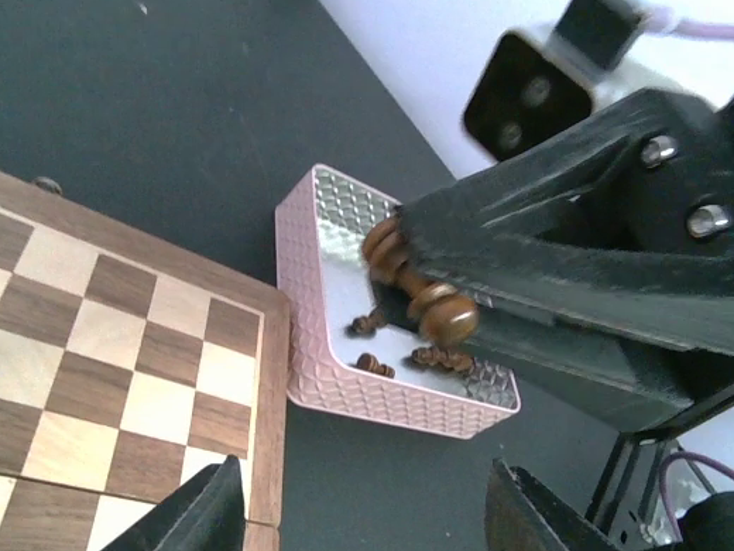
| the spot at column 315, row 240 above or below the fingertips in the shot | Above |
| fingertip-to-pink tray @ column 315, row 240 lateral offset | Left 3.5 cm |
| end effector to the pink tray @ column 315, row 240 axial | 26.5 cm |
